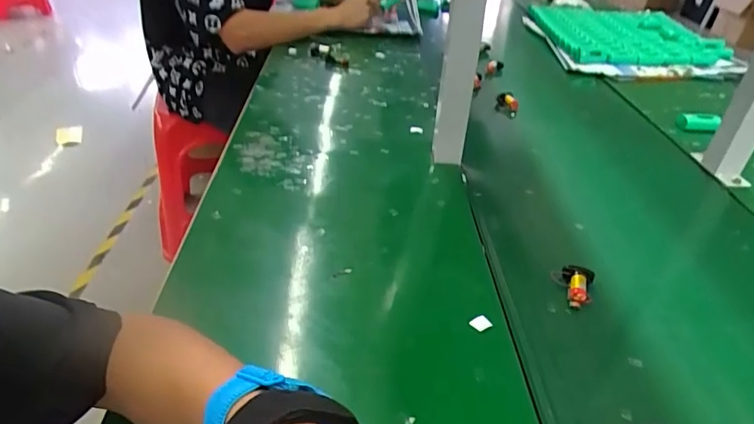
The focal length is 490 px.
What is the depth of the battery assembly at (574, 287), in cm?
53.6
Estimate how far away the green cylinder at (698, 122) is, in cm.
90.0
